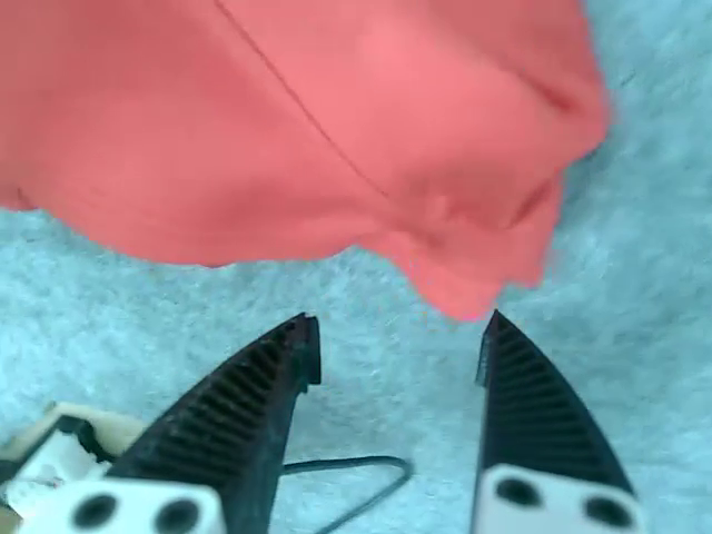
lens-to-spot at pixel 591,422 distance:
90 mm
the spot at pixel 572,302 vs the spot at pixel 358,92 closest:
the spot at pixel 358,92
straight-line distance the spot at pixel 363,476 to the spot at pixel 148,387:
110 mm
